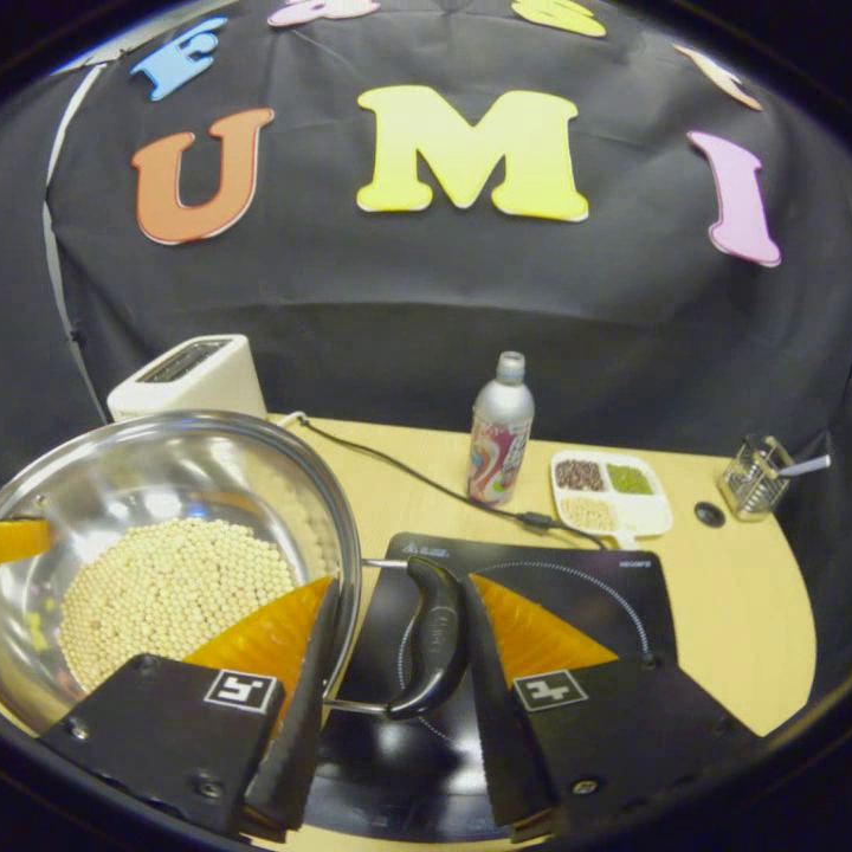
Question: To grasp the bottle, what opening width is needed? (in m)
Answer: 0.065

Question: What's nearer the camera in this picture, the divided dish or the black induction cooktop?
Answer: black induction cooktop

